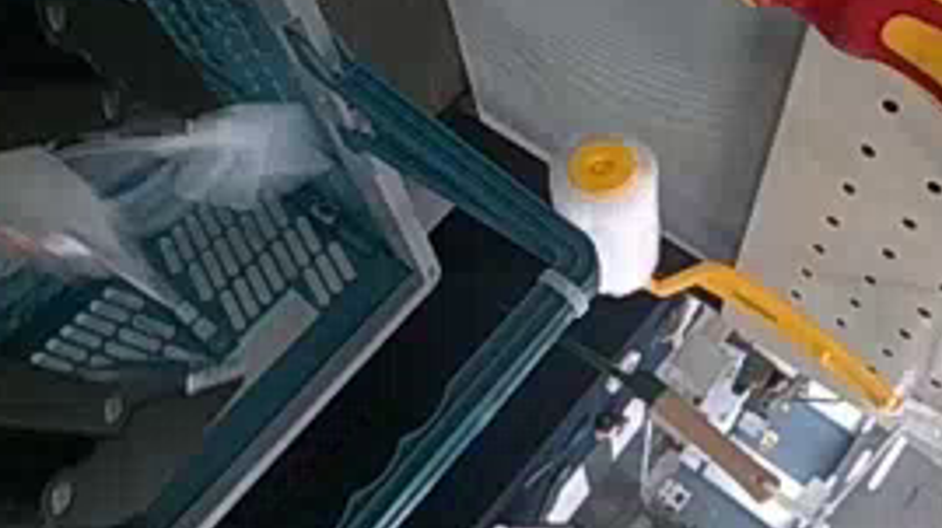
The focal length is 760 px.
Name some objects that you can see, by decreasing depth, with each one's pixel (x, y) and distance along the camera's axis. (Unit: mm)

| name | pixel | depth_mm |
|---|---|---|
| yellow plastic handle | [835, 358] | 302 |
| white paint roller | [607, 187] | 294 |

